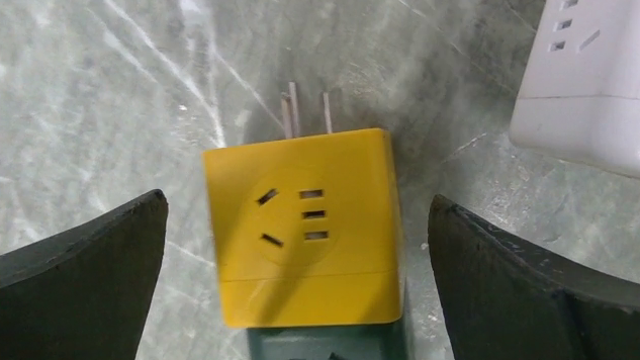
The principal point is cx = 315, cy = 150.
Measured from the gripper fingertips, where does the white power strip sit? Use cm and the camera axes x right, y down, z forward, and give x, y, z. (7.6, -2.8, -5.4)
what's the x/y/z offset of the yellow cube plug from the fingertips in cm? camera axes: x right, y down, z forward (0.2, -0.5, -1.5)
